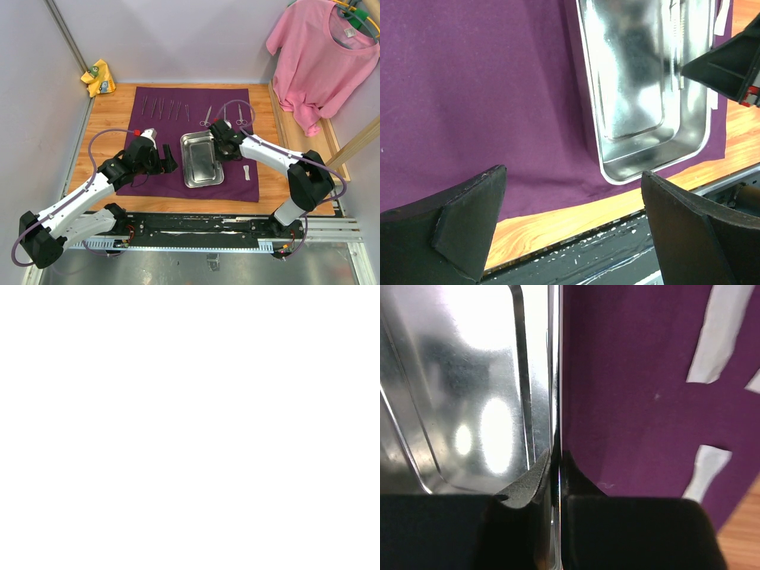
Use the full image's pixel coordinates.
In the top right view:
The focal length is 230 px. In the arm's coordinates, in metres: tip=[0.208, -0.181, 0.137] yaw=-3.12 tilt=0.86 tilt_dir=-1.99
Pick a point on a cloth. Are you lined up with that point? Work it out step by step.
Cloth: at (487, 89)
Spot straight below the gripper: (525, 148)
Gap right in the image ≈ -0.038 m
Gap up in the image ≈ 0.063 m
Image right, in the arm's axes = (cos(yaw), sin(yaw)) = (cos(-3.12), sin(-3.12)) = (-1.000, -0.022)
Image up, in the arm's axes = (-sin(yaw), cos(yaw)) = (0.022, -1.000)
Move = gap right × image right + gap up × image up = -0.038 × (-1.000, -0.022) + 0.063 × (0.022, -1.000) = (0.039, -0.062) m
Target = tip + move = (0.208, -0.181) + (0.039, -0.062) = (0.247, -0.243) m
Length of the move = √(0.039² + (-0.062)²) = 0.073 m
Lined up (within 0.02 m)? 0.073 ≥ 0.02, so no
